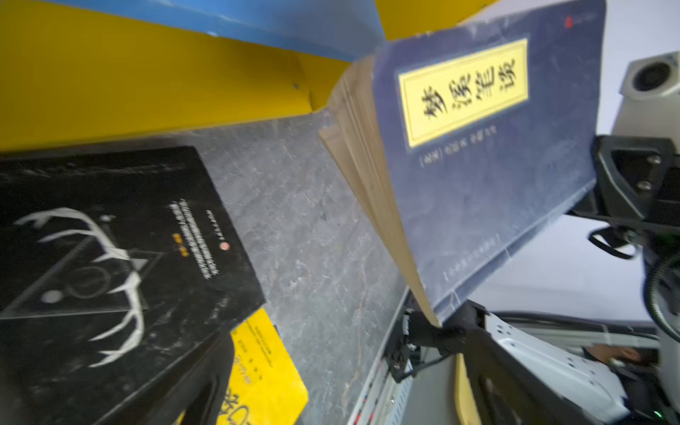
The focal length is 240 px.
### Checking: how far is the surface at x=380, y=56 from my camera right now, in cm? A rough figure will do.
10 cm.

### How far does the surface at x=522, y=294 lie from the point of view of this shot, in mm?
Its depth is about 679 mm.

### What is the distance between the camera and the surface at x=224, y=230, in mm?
Its depth is about 208 mm.

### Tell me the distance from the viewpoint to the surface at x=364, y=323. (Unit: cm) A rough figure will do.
I'd say 39 cm.

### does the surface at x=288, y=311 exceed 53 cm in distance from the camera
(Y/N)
N

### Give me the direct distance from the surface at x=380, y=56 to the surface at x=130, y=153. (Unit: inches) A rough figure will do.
~7 in

